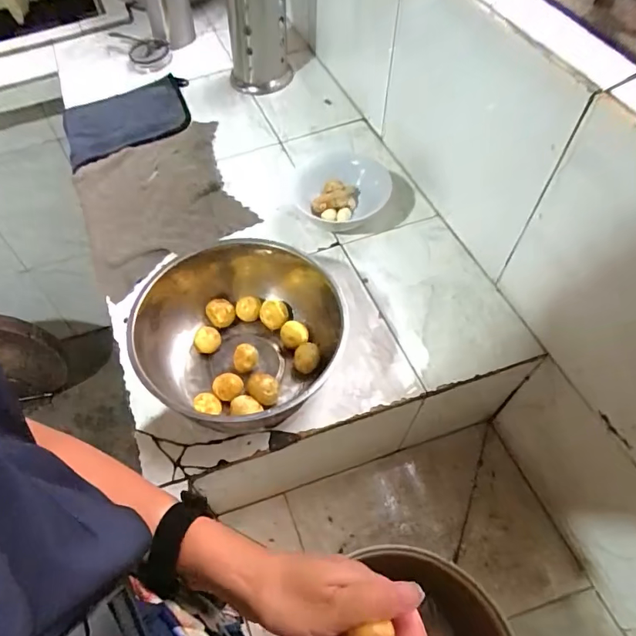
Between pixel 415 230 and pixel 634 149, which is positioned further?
pixel 415 230

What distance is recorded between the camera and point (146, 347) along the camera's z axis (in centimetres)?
49.2

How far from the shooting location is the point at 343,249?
652 millimetres

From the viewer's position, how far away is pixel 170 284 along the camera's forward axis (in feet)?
1.756

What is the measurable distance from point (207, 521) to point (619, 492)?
46.2 centimetres

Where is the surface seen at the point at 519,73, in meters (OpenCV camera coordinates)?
(0.261, -0.317, 0.719)

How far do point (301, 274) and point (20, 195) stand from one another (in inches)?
32.85

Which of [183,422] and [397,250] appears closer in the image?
[183,422]

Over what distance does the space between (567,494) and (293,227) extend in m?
0.511

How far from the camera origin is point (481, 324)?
1.955 feet

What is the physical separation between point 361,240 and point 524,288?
0.214 metres

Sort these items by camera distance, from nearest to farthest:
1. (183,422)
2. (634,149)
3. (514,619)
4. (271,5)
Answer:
(634,149)
(183,422)
(514,619)
(271,5)

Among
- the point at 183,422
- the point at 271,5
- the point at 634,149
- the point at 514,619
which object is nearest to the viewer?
the point at 634,149

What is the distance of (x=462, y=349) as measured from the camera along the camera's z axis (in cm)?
56.2

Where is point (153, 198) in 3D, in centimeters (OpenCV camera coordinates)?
(-26.0, -17.6, 70.6)

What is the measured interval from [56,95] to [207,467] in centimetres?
84.0

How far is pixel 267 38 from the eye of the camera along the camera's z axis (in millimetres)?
870

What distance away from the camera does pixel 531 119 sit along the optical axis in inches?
30.67

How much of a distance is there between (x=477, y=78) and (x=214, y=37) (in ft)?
1.712

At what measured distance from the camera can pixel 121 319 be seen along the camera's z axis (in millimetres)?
569

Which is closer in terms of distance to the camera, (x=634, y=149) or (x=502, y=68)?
(x=634, y=149)

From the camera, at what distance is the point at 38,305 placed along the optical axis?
1239 millimetres

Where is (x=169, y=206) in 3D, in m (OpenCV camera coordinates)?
(-0.230, -0.160, 0.694)
